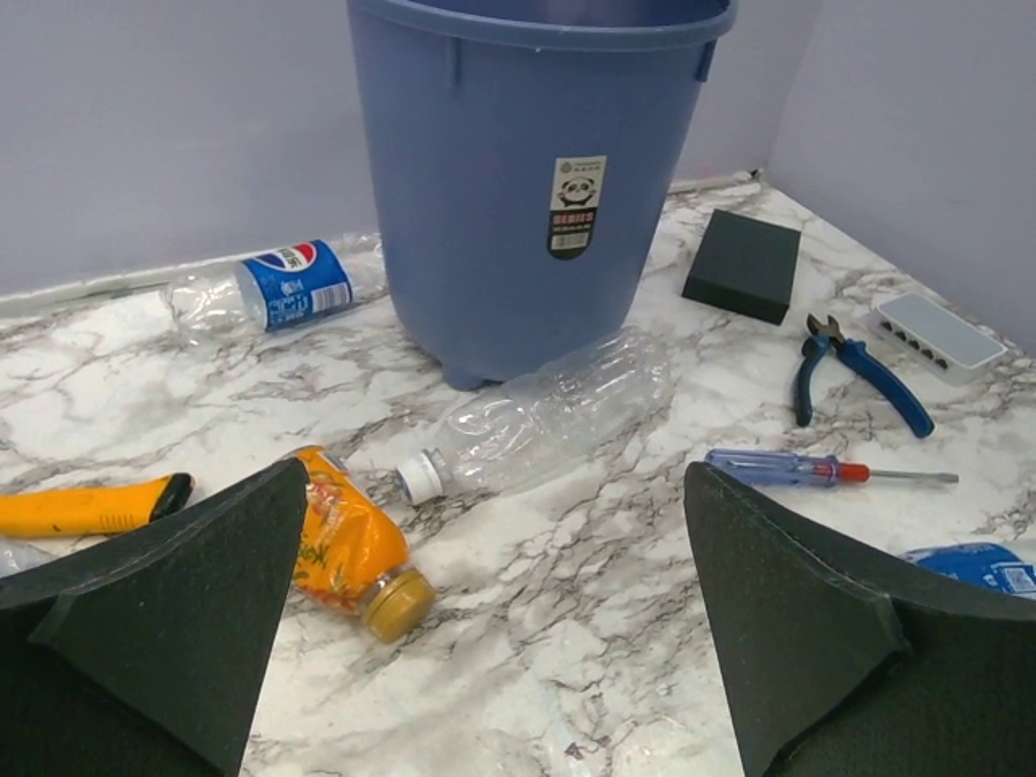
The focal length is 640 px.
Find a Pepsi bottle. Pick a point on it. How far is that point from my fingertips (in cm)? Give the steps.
Where the fingertips would meet: at (494, 477), depth: about 14.9 cm
Pepsi bottle: at (277, 290), depth: about 51.6 cm
Forward = object depth - fingertip depth = 51.6 - 14.9 = 36.7 cm
Right of the fingertips: about -19.4 cm
Down from the fingertips: about -10.5 cm
Straight-line distance = sqrt(forward^2 + right^2 + down^2) = sqrt(36.7^2 + (-19.4)^2 + (-10.5)^2) = 42.8 cm
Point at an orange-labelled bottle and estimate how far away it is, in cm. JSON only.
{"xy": [343, 552], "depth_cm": 34.8}
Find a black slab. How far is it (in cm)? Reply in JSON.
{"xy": [743, 264], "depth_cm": 64.1}
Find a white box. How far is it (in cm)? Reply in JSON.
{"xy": [939, 329], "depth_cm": 60.0}
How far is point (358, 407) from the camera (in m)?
0.489
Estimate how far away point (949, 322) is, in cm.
61.1
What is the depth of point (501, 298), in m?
0.409
